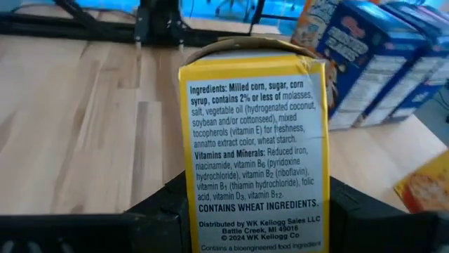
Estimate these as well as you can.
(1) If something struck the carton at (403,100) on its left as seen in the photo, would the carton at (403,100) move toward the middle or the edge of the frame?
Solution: The edge.
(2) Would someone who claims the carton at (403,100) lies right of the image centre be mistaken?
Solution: No.
